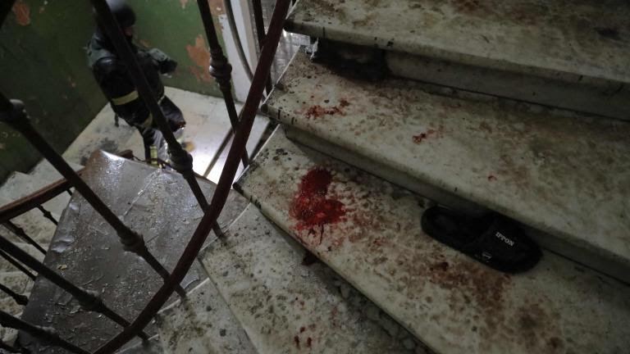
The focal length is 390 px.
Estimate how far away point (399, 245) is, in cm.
93.7
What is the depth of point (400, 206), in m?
0.985
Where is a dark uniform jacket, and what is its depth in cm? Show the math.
Pixel: (126, 88)
Edge pixels: (93, 34), (173, 130)
Size in pixels = sqrt((173 - 93)^2 + (130 - 34)^2) = 125 px
True size: about 67.8 cm
Depth = focal length * true size / size in pixels = 390 * 67.8 / 125 = 211.5 cm
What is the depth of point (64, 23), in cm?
254.6
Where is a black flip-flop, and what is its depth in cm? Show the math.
Pixel: (483, 238)
Edge pixels: (422, 216), (539, 259)
Size in pixels = sqrt((539 - 422)^2 + (259 - 216)^2) = 125 px
True size: about 28.8 cm
Depth = focal length * true size / size in pixels = 390 * 28.8 / 125 = 89.9 cm
